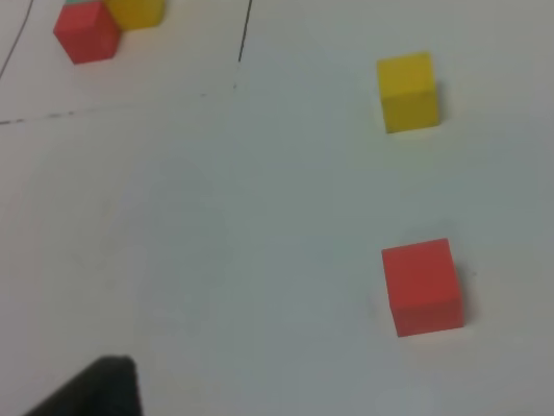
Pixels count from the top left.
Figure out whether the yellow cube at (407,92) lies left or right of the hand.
right
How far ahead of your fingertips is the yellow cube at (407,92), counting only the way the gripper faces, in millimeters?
roughly 354 mm
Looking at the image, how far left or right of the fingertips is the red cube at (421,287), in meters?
right 0.054 m
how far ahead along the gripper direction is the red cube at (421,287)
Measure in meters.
roughly 0.221 m
